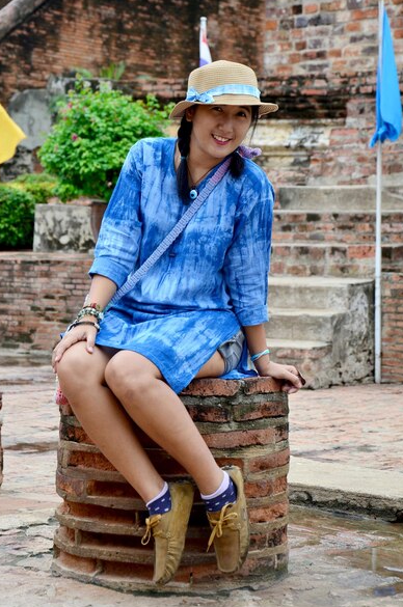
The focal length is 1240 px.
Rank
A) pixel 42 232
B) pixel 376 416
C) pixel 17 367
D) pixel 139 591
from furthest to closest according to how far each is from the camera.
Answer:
pixel 42 232 > pixel 17 367 > pixel 376 416 > pixel 139 591

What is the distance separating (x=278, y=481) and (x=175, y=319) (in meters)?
0.64

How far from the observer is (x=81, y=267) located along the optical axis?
505 inches

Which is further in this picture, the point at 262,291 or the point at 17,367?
the point at 17,367

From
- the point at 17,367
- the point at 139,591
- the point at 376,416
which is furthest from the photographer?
the point at 17,367

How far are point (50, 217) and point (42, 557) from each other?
10.00 metres

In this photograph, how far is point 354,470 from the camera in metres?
6.05

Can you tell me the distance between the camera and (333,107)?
14.4m

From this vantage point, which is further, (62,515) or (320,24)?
(320,24)

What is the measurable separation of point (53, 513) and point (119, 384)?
4.63 feet

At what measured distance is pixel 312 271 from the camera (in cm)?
1209

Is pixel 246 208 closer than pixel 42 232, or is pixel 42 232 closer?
pixel 246 208

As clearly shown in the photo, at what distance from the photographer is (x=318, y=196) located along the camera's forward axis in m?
13.2

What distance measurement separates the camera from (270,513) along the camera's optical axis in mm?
3955

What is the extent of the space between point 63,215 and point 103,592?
1038cm

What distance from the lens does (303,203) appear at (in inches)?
526

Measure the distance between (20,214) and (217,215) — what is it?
10888 millimetres

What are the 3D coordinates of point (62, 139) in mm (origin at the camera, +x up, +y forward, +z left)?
(1771, 13372, 1497)

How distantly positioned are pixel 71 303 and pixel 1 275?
96 cm

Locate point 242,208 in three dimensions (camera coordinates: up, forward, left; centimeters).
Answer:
(31, 406, -13)

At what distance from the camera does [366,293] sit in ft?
36.8

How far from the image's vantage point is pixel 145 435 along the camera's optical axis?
3.79 meters

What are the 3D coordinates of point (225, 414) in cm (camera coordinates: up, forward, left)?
(-34, 380, -7)
